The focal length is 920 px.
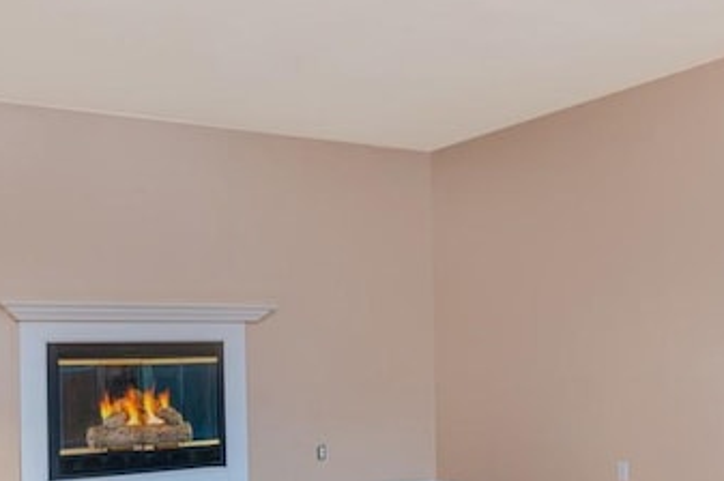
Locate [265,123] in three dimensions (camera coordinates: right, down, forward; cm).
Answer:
(-61, -75, 613)

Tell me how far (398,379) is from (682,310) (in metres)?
2.54

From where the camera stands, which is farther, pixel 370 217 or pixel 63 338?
pixel 370 217

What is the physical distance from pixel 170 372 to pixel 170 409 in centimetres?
23

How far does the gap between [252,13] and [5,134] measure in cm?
228

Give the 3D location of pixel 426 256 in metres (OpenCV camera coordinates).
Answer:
(0.49, 0.12, 6.94)

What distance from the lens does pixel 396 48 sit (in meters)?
4.54

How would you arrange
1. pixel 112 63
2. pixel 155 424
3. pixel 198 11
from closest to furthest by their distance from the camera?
pixel 198 11
pixel 112 63
pixel 155 424

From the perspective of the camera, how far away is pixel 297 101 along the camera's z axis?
555 centimetres

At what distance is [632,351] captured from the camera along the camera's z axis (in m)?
5.04

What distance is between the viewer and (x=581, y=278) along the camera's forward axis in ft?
18.0

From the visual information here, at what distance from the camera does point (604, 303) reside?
5.27 metres

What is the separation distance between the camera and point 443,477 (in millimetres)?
6655

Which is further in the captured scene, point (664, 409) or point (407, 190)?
point (407, 190)

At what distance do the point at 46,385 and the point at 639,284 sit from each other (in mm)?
3510

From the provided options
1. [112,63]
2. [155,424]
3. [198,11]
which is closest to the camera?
[198,11]

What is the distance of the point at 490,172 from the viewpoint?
636 cm

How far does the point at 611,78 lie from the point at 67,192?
3.28 m

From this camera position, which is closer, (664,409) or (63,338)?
(664,409)

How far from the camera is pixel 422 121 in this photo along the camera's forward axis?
19.8 feet

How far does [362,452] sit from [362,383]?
1.61 feet

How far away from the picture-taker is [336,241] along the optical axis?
660 cm

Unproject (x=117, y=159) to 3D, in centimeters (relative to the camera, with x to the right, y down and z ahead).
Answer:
(-150, -49, 596)
